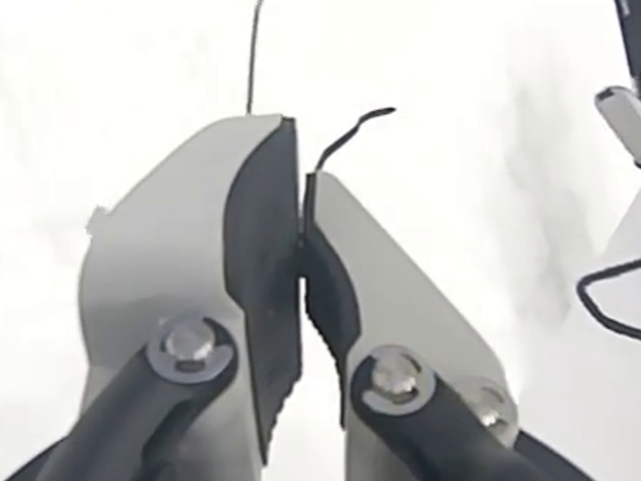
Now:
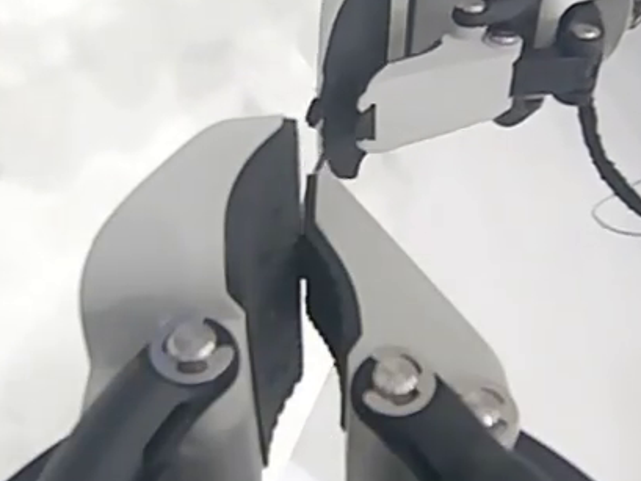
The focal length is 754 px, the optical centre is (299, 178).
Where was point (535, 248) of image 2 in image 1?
[609, 417]
